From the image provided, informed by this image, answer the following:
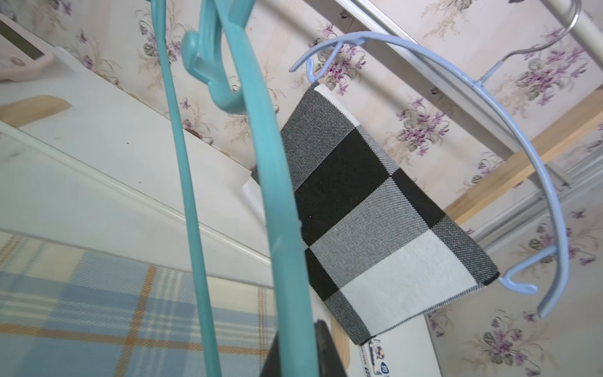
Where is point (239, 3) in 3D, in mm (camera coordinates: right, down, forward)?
(-20, -57, 81)

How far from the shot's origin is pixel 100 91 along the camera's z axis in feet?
1.59

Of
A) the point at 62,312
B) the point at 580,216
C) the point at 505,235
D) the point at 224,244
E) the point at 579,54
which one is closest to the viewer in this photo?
the point at 62,312

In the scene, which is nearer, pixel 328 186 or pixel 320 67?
pixel 328 186

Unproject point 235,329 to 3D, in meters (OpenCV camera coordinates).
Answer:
(-0.090, 0.179, 0.323)

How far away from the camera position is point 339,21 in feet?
1.53

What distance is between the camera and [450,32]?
45.2 cm

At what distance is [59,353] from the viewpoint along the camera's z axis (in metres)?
0.22

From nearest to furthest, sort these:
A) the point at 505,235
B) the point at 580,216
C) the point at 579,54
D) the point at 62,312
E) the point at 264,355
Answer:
1. the point at 62,312
2. the point at 264,355
3. the point at 579,54
4. the point at 580,216
5. the point at 505,235

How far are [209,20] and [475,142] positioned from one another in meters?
0.62

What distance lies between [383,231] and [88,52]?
685mm

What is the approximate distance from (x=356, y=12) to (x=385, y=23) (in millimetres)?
53

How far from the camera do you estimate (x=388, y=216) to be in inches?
11.19

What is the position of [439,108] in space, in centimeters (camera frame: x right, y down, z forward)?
(29.0, -15.6, 51.7)

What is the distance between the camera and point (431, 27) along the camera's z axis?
0.45m

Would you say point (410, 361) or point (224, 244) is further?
point (410, 361)

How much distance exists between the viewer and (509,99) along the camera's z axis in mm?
493

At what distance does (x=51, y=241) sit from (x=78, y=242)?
0.93 inches

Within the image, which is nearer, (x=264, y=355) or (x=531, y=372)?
(x=264, y=355)

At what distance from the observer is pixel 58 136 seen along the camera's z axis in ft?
1.22

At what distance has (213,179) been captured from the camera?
1.633 ft

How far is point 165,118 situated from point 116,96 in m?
0.10

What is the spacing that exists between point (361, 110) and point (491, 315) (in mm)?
534
